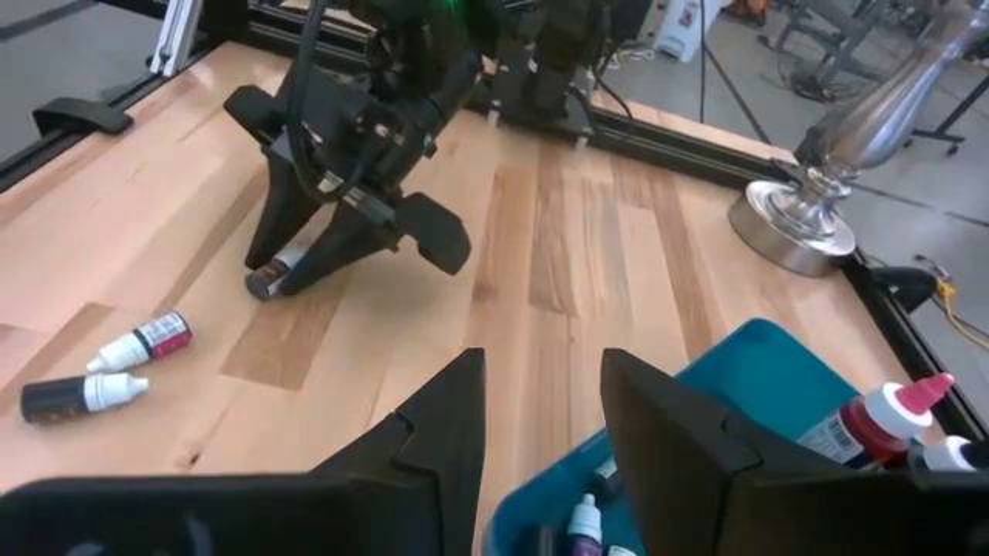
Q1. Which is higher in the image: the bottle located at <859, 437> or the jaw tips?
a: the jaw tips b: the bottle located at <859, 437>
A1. a

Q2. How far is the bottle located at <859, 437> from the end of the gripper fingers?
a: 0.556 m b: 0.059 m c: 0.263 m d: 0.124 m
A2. c

